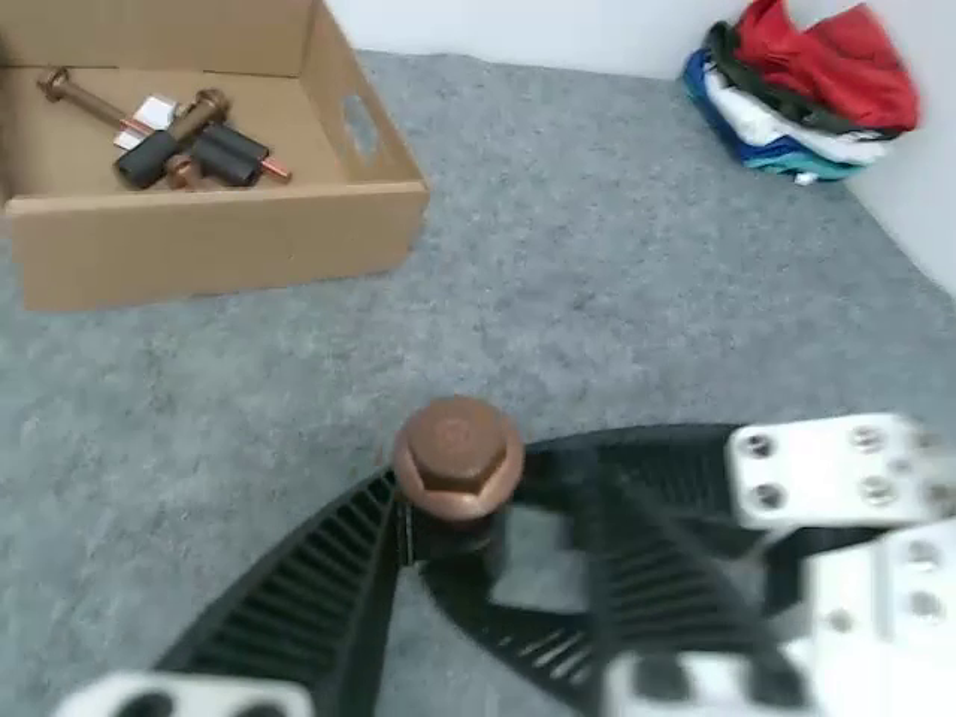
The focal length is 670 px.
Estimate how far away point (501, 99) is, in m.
0.56
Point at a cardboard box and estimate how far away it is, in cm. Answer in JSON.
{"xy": [97, 242], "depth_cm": 28.8}
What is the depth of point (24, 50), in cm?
37.7
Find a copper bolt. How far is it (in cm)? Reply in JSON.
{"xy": [459, 448], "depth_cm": 10.6}
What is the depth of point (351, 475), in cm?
31.8
